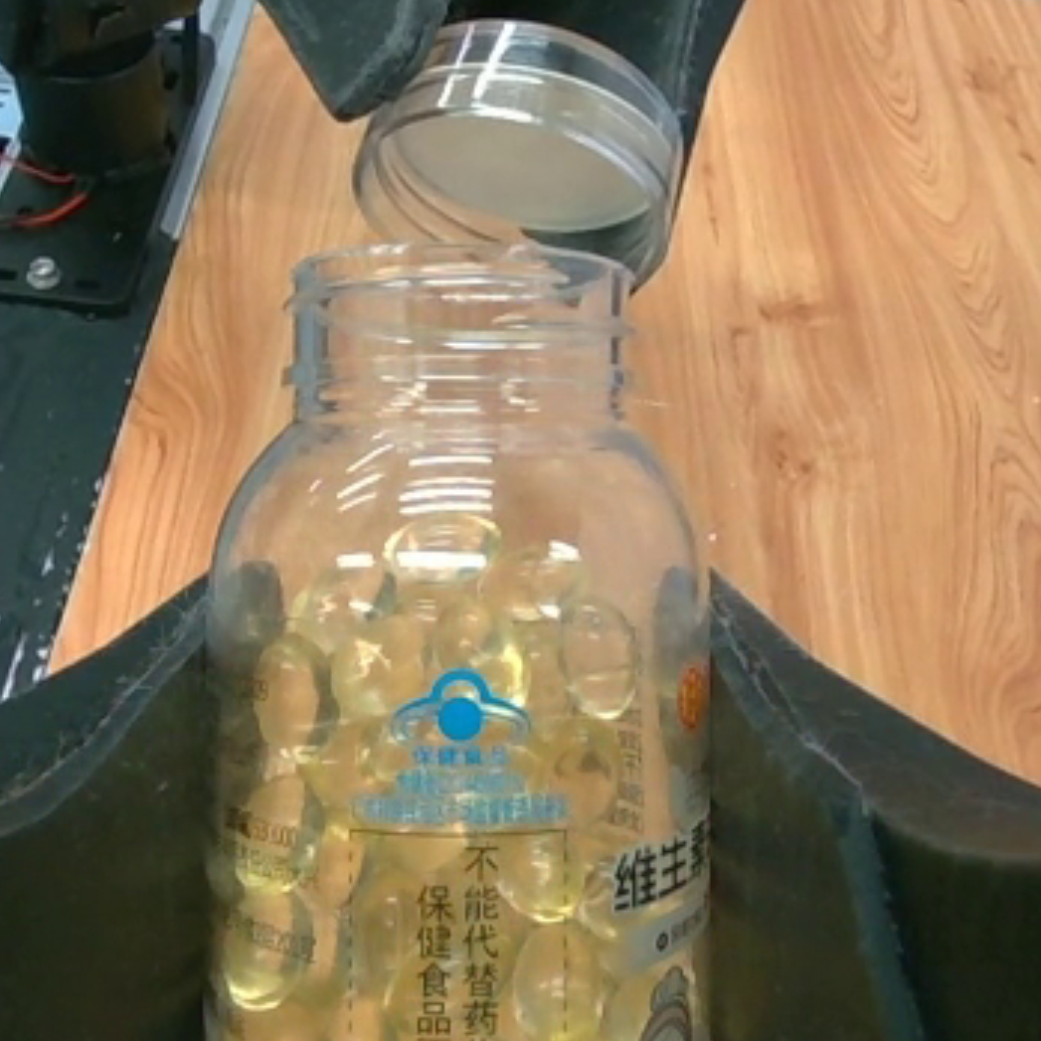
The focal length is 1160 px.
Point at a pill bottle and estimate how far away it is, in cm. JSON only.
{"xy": [457, 583], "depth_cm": 10.1}
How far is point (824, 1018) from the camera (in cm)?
7.1
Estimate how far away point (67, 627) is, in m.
0.402
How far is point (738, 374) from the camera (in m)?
0.516
